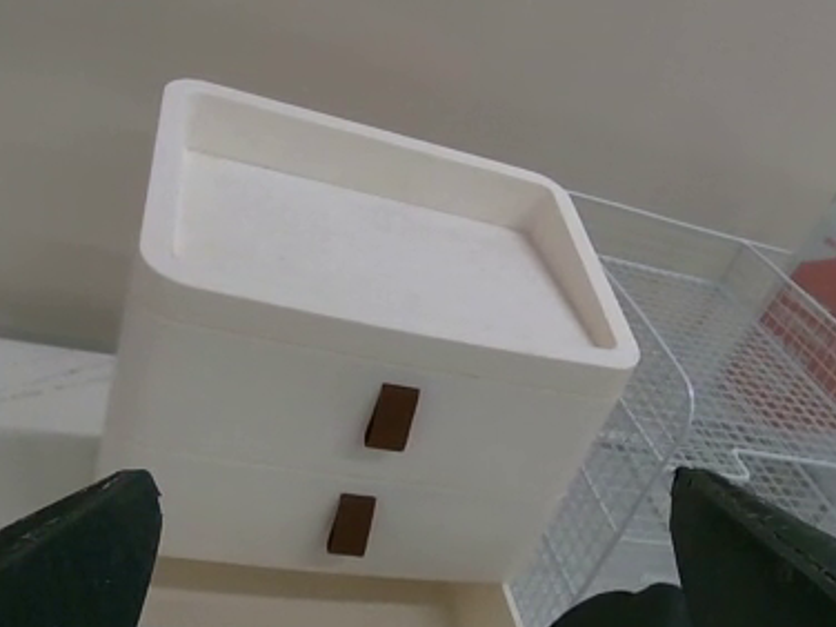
**Question:** Compute the lateral displacement of the brown handle located at (387, 430) from the center of the fingertips. In cm, please. Reply in plain English.
**Answer:** The lateral offset of the brown handle located at (387, 430) from the gripper fingertips is 2.1 centimeters left.

**Question:** How far in front of the tool tip does the brown handle located at (387, 430) sit along the gripper's axis, ignoring sideways offset (cm)? Reply in plain English.
**Answer:** Along the gripper's pointing direction, the brown handle located at (387, 430) lies ahead of the fingertips by 18.7 centimeters.

